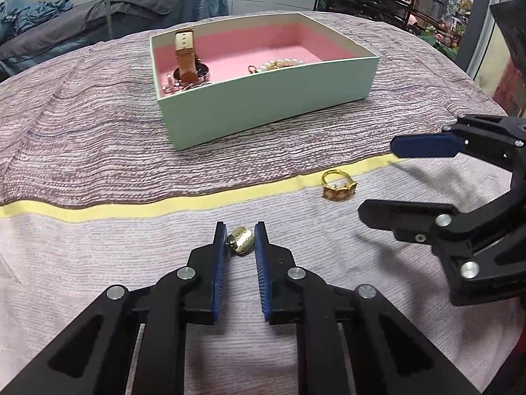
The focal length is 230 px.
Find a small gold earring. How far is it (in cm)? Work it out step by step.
Pixel: (242, 240)
Edges: (231, 251), (251, 231)
Apparent span = √((251 − 231)² + (251 − 231)²) = 28 px
Real span ≈ 1.6 cm
Distance from the camera = focal length × real span / apparent span = 230 × 1.6 / 28 = 13.1 cm
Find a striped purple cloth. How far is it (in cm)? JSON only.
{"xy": [70, 136], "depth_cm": 17.6}
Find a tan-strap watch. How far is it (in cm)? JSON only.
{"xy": [186, 55], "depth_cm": 19.6}
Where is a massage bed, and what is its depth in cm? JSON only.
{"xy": [149, 4], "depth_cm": 61.5}
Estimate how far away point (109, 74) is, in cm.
24.8
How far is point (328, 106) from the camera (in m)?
0.199
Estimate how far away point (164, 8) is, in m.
0.644
